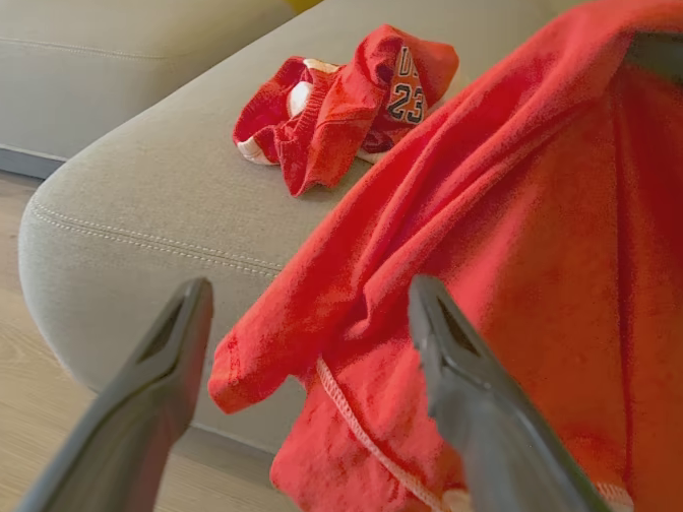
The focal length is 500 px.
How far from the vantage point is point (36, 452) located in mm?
622

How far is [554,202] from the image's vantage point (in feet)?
0.502

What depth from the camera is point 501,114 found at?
5.95 inches

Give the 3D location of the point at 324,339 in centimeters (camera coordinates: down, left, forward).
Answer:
(3.4, 0.7, 20.3)

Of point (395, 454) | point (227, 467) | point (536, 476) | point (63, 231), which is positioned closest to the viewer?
point (536, 476)

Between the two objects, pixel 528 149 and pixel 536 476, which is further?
pixel 528 149

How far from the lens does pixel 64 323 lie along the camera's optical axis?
1.629ft

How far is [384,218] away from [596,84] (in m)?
0.078

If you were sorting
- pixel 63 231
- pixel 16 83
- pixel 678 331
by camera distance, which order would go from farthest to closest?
pixel 16 83
pixel 63 231
pixel 678 331

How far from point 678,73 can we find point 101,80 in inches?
35.01

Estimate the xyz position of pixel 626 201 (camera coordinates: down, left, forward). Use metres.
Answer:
(-0.017, -0.087, 0.152)

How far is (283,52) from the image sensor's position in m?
0.729

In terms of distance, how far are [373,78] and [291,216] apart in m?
0.134

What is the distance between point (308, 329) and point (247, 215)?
0.797 feet

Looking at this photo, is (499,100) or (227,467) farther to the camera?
(227,467)

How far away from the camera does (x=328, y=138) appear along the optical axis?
1.350ft

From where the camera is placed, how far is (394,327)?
0.624 ft

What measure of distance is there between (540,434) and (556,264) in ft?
0.327

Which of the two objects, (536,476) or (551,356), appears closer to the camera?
(536,476)

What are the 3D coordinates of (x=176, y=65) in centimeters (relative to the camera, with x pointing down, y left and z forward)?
(-31.8, 27.7, 80.2)

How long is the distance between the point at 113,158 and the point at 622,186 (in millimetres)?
464

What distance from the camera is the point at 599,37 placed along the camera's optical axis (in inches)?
5.15

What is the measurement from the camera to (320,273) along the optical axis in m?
0.196
